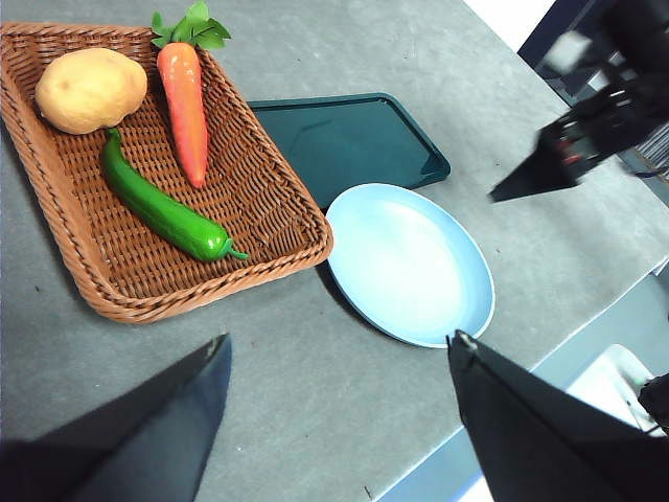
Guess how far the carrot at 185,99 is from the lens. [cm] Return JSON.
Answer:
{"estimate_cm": 43.3}
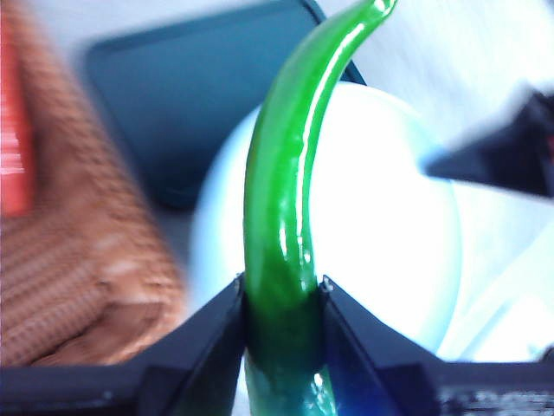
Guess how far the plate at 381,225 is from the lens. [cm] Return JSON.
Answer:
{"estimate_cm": 25.7}
